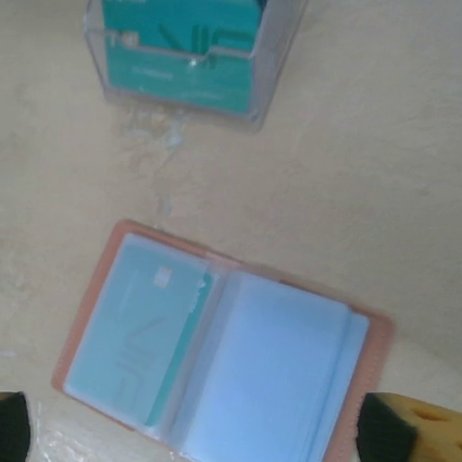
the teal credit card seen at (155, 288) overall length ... 9.6 centimetres
